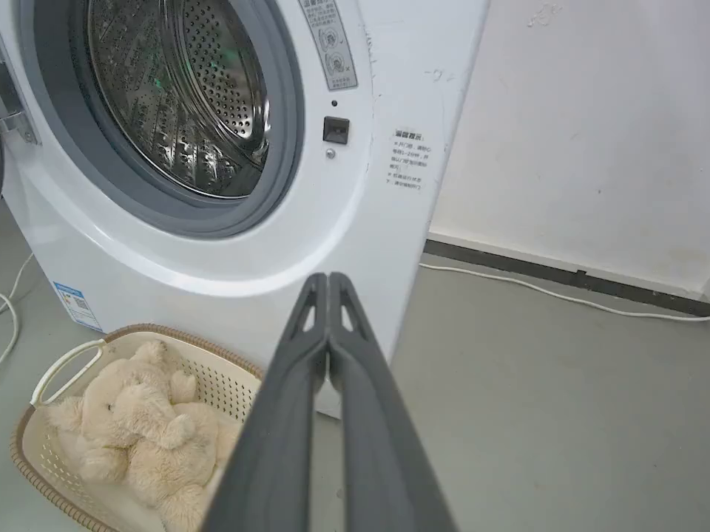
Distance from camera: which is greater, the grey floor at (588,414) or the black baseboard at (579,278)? black baseboard
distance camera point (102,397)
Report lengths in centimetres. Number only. 42.5
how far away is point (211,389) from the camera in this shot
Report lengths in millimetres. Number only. 573
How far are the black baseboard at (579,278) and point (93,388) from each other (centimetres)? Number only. 100.7
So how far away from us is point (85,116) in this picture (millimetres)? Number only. 431
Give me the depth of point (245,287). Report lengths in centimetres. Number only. 46.3
